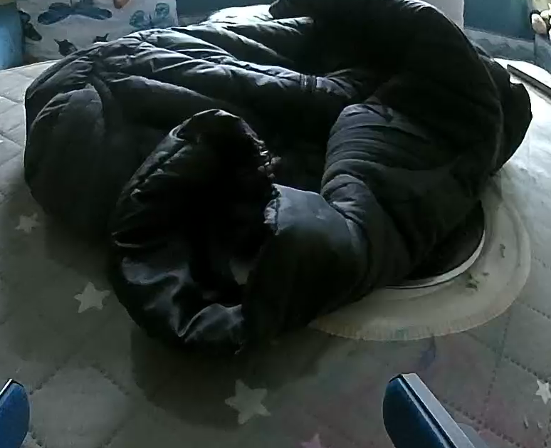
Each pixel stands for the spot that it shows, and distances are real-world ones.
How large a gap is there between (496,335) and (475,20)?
6.659ft

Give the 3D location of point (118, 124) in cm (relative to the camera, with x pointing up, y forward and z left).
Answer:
(7.1, 28.7, 10.8)

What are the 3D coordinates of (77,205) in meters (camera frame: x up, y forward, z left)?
(0.014, 0.276, 0.135)

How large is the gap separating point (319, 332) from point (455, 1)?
1.925m

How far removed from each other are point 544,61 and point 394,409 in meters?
2.382

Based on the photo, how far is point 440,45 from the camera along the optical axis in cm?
30.7

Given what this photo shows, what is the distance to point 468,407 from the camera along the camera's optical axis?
23.2 cm

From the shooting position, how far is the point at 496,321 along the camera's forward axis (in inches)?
11.13

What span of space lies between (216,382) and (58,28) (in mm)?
1622

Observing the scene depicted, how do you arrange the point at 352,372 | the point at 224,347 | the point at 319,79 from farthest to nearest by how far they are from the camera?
1. the point at 319,79
2. the point at 352,372
3. the point at 224,347

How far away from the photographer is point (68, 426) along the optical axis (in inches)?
7.81

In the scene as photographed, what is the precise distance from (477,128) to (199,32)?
0.847 feet

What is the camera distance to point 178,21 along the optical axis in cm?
159.5

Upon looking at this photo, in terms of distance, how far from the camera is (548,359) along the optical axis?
0.855 ft

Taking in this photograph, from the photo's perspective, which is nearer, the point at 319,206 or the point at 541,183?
the point at 319,206

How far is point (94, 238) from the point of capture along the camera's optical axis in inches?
11.37

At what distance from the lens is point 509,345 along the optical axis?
26.8 centimetres

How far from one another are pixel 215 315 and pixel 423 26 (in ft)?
0.905

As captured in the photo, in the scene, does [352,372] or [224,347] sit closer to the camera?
[224,347]

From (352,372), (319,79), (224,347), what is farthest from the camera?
(319,79)

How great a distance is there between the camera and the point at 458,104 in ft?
1.042

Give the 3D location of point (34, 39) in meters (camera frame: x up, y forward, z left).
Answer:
(0.726, 1.373, 0.888)

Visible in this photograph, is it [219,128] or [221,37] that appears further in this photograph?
[221,37]
